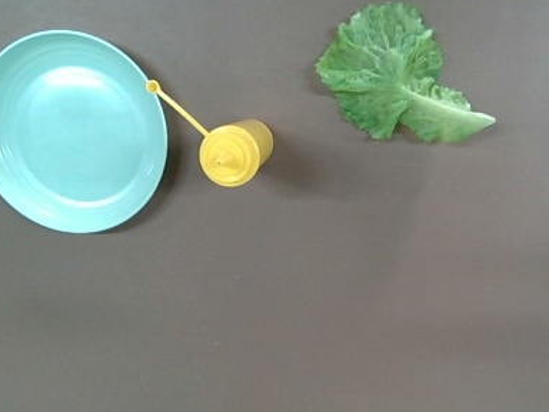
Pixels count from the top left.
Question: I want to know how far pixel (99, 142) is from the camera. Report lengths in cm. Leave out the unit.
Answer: 58.7

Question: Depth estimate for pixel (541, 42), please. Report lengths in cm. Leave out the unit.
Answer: 53.4

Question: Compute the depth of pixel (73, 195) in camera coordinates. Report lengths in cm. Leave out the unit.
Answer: 59.8

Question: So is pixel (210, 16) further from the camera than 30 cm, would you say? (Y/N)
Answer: Y

